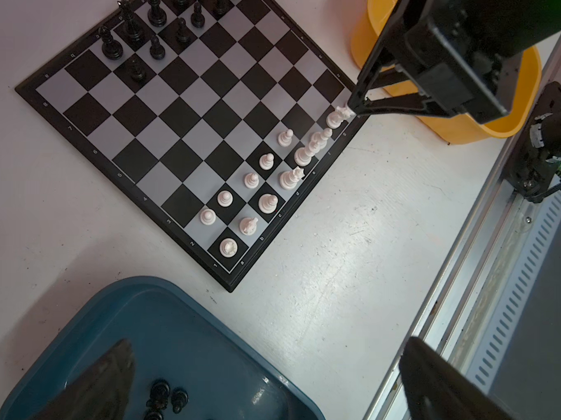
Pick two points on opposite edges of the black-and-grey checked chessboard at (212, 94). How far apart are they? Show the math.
True size ≈ 27.7 cm
Edges: (122, 190), (287, 16)
Apparent size = √((287 - 122)² + (190 - 16)²) = 240 px
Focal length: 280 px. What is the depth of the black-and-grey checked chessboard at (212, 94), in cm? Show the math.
Depth = focal length · true size / apparent size = 280 · 27.7 / 240 = 32.3 cm
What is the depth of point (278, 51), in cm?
33.7
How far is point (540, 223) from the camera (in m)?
0.41
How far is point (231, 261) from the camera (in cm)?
28.9
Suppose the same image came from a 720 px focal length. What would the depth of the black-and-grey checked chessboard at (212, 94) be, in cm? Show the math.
Depth = focal length · true size / apparent size = 720 · 27.7 / 240 = 83.1 cm
